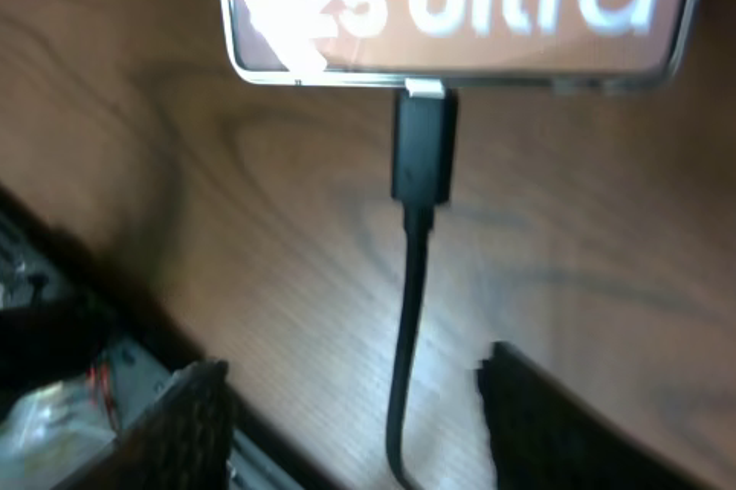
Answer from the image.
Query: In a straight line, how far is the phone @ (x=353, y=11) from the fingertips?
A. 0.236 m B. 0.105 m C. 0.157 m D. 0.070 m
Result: D
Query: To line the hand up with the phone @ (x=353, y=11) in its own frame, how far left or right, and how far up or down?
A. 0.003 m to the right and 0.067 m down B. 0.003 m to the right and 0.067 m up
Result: B
